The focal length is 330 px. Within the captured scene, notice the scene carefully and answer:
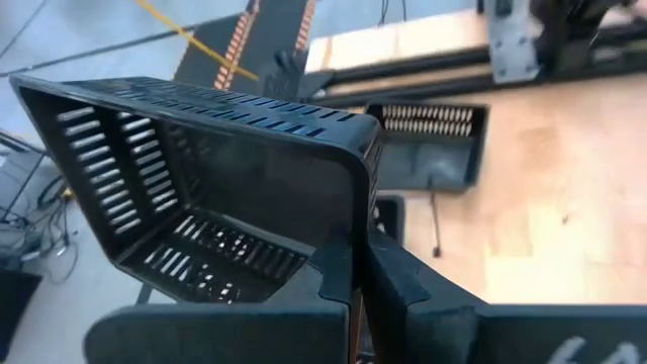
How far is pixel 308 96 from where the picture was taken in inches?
20.60

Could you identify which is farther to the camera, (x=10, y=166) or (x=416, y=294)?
(x=10, y=166)

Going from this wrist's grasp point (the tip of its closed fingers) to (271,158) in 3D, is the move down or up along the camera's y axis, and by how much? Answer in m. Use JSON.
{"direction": "up", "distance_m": 0.032}

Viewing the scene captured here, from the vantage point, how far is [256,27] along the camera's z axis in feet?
6.415

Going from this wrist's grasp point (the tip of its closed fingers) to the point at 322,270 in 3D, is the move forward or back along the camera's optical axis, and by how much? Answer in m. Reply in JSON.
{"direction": "back", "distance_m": 0.037}

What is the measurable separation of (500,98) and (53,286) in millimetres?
2116

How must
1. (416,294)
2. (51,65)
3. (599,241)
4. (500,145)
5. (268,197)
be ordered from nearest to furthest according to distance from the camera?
(416,294)
(268,197)
(599,241)
(500,145)
(51,65)

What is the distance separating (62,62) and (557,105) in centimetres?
347.5

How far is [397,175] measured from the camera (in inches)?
16.81

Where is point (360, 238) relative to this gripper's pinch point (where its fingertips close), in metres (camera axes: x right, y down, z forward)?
(-0.001, -0.004, -0.018)

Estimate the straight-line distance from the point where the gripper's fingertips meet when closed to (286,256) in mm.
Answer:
80

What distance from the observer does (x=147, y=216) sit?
19.2cm

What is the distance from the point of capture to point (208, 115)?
10.9 centimetres

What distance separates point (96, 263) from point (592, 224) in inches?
76.31

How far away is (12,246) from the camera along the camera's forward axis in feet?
5.646

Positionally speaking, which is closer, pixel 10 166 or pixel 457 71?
pixel 457 71

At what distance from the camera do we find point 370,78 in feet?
1.685

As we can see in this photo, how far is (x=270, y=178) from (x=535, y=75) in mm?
394

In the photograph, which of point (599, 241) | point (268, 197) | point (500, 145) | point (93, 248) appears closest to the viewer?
point (268, 197)

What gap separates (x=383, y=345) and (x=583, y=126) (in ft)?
1.394

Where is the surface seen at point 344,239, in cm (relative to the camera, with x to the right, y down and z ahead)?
(0.5, 1.5, 9.3)

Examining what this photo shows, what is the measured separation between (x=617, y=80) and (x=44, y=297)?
7.423ft

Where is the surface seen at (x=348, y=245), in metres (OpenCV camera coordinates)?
(0.006, 0.016, 0.088)

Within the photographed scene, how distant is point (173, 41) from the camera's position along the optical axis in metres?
2.251

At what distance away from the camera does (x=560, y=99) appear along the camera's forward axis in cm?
39.7

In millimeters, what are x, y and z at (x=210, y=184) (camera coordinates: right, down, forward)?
(-68, 0, 193)

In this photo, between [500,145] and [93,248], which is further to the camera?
[93,248]
